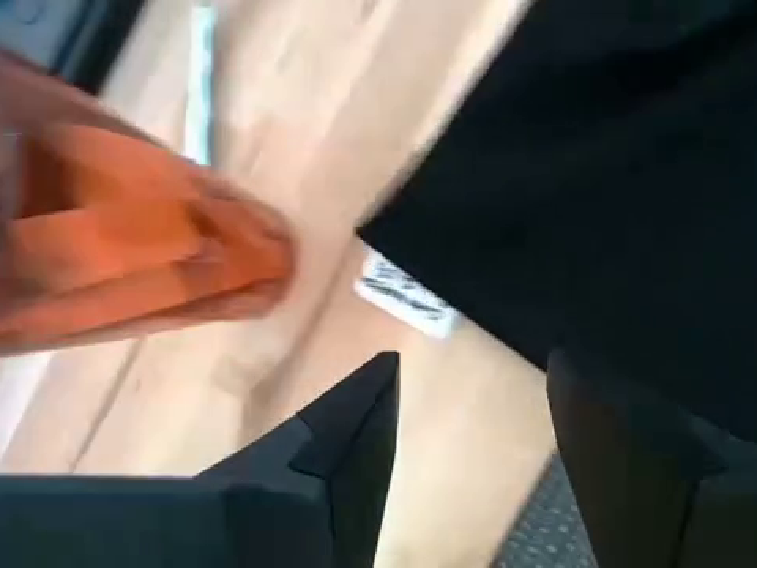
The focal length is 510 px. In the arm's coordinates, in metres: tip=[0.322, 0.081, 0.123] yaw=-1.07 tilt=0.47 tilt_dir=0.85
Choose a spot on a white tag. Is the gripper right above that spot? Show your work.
White tag: pixel (402, 297)
Going straight down, the gripper lands at: (503, 355)
Gap right in the picture ≈ -0.048 m
Gap up in the picture ≈ 0.029 m
Picture right, in the arm's axes = (cos(yaw), sin(yaw)) = (cos(-1.07), sin(-1.07)) = (0.480, -0.877)
Picture up, in the arm's axes = (-sin(yaw), cos(yaw)) = (0.877, 0.480)
Move = gap right × picture right + gap up × picture up = -0.048 × (0.480, -0.877) + 0.029 × (0.877, 0.480) = (0.002, 0.056) m
Goal = tip + move = (0.322, 0.081) + (0.002, 0.056) = (0.324, 0.137) m
Distance to move = √(0.002² + 0.056²) = 0.056 m
Lined up (within 0.02 m)? 0.056 ≥ 0.02, so no
